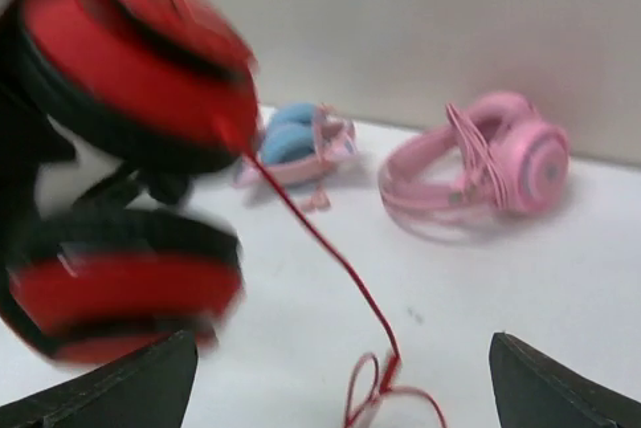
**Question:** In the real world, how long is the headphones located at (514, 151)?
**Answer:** 21.4 centimetres.

